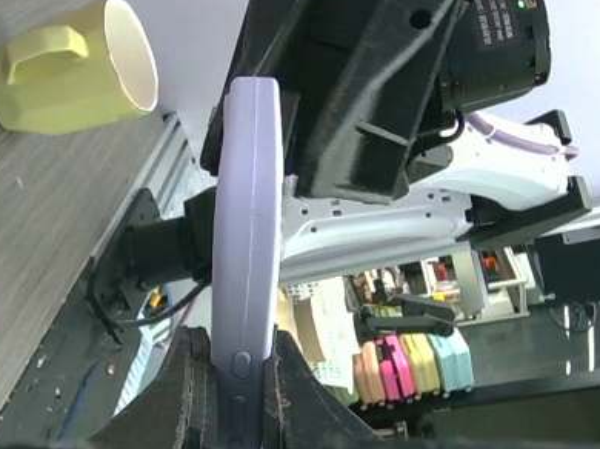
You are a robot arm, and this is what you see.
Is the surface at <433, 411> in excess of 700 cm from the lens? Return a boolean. False
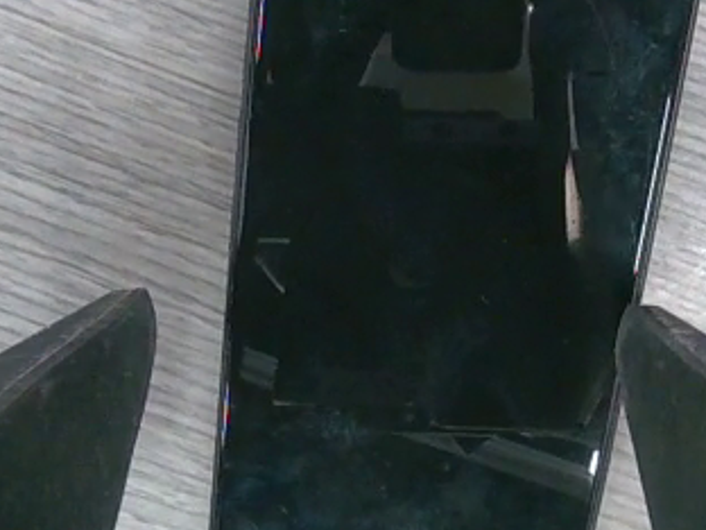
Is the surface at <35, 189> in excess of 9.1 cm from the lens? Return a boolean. True
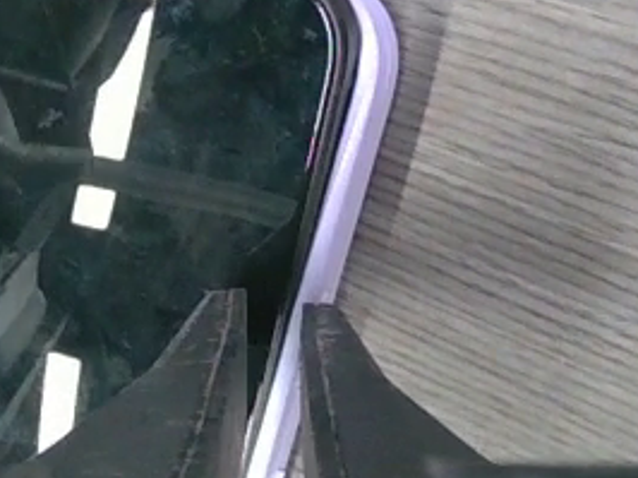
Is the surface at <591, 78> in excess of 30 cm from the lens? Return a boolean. False
